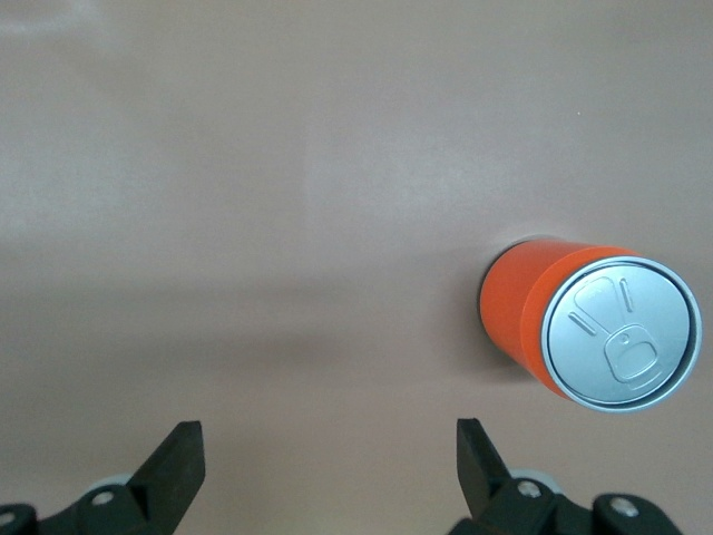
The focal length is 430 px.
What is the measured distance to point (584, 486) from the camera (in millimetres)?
674

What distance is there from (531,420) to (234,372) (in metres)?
0.464

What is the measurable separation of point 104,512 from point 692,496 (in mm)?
871

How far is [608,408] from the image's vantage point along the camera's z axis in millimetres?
450

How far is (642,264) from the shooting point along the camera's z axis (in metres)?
0.434

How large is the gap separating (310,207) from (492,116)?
0.956ft

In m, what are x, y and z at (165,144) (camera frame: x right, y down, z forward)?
(-0.280, -0.180, 0.619)

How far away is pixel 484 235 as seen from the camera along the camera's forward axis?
630mm

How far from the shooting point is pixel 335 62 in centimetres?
60.4

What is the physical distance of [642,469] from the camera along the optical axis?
66.9cm

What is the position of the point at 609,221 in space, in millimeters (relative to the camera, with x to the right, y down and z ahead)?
(366, -70, 624)

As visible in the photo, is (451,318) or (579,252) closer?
(579,252)

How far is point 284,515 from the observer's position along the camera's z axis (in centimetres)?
68.6

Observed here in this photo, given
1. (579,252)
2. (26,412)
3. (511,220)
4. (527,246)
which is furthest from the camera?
(26,412)

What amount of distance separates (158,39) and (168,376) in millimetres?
492

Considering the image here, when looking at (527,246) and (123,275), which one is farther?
(123,275)

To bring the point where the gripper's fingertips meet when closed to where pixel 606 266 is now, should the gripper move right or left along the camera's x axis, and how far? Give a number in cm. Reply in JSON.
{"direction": "right", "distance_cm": 26.0}

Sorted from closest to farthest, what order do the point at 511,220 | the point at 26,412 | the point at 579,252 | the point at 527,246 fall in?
the point at 579,252 → the point at 527,246 → the point at 511,220 → the point at 26,412

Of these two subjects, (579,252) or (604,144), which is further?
(604,144)

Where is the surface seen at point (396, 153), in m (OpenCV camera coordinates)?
(0.053, -0.166, 0.617)

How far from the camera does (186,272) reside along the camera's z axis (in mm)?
641

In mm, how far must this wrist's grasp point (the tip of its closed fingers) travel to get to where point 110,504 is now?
79

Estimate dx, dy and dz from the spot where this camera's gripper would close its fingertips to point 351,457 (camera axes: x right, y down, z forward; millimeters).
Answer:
(-1, 235, 509)

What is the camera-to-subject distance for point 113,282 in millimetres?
644

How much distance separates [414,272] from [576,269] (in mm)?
242

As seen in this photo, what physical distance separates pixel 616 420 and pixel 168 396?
2.277 ft

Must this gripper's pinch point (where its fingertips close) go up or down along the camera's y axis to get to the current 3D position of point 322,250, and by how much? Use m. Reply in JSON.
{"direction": "up", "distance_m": 0.088}
